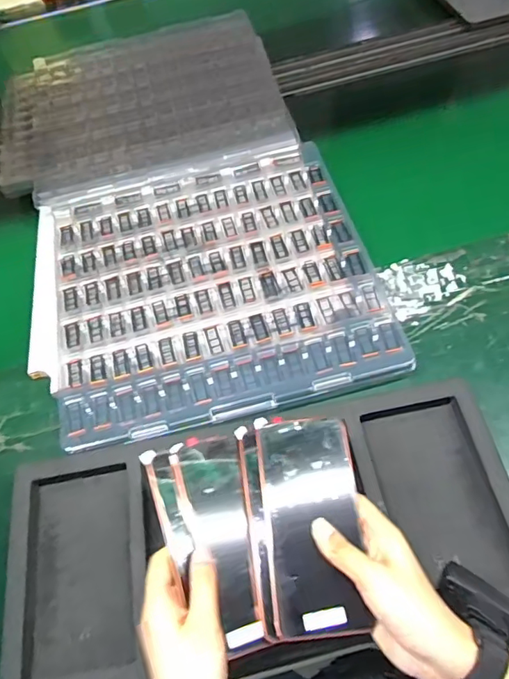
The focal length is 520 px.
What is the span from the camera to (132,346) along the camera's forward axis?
2.052 feet

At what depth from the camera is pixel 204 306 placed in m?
0.649

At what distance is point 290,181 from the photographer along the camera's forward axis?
0.752m

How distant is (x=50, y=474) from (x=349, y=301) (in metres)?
0.387

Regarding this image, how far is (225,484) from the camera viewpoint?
0.466 m

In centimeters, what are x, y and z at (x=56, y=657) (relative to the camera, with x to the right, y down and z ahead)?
(-18.1, 29.2, 48.1)

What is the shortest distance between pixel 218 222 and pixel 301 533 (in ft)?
1.442

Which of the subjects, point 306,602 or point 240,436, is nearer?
point 306,602

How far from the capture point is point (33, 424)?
0.621 meters

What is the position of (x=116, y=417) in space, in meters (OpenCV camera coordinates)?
(-0.152, 0.086, 0.577)

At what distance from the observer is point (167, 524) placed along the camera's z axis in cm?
44.5

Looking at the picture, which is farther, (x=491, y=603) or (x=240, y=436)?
(x=240, y=436)

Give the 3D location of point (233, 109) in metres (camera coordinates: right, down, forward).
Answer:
(-0.032, -0.363, 0.829)

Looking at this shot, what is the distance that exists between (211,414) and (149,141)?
46.2 cm

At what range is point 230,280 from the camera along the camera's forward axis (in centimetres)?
66.2

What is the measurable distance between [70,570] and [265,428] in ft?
0.838

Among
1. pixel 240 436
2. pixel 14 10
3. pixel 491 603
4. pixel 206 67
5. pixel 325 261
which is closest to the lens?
pixel 491 603

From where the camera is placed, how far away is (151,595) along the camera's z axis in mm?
401

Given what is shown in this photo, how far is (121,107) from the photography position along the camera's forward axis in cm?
85.5

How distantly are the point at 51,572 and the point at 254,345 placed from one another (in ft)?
1.034

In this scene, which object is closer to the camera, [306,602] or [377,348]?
[306,602]

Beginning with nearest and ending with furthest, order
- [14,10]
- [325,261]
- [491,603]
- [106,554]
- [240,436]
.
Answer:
[491,603], [240,436], [106,554], [325,261], [14,10]

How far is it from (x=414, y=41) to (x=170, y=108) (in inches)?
19.01
